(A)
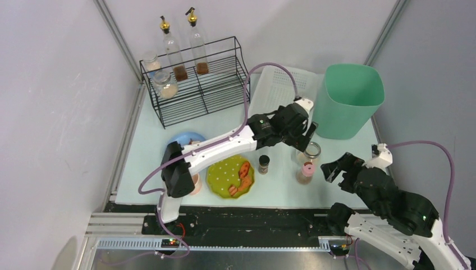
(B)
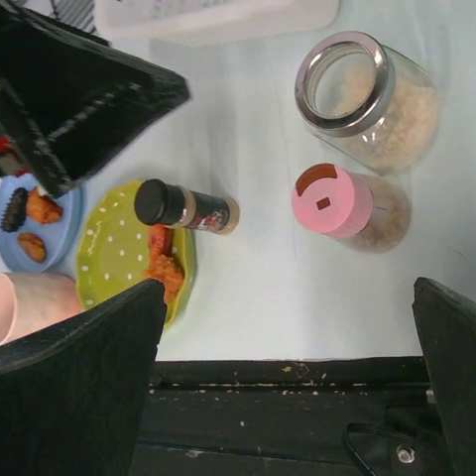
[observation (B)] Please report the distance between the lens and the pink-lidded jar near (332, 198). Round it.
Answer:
0.28 m
